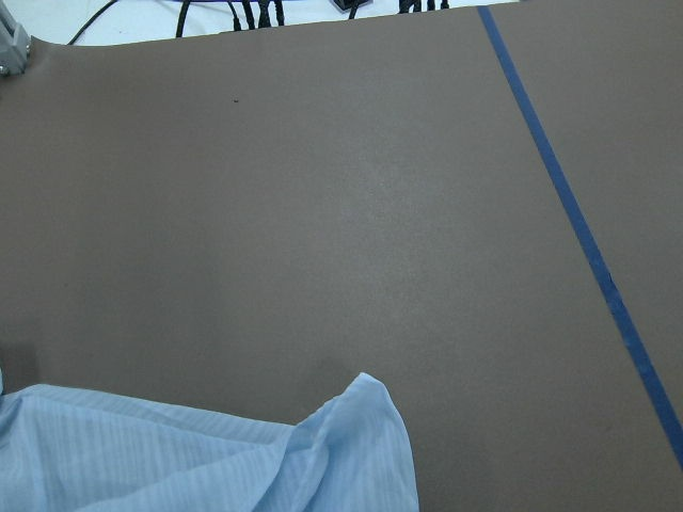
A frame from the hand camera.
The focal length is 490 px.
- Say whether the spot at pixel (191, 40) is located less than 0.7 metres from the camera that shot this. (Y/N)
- Y.
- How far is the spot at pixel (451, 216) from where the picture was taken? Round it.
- Approx. 0.33 metres.
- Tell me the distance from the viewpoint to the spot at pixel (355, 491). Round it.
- Approx. 0.24 metres.
